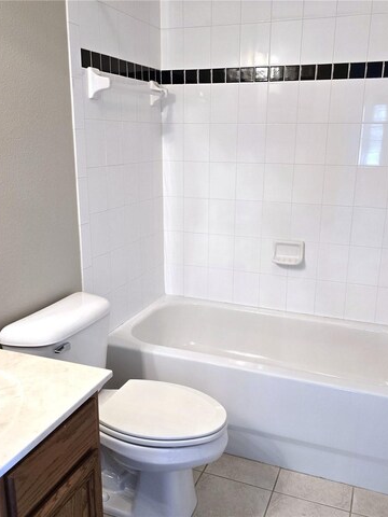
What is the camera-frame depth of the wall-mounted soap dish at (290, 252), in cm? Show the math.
Edges: (273, 254), (305, 254)
True size parallel to the image plane ≈ 17.5 cm
Apparent size = 305 − 273 = 32 px
Focal length ≈ 480 px
Distance = focal length × true size ÷ apparent size = 480 × 17.5 ÷ 32 = 262.5 cm
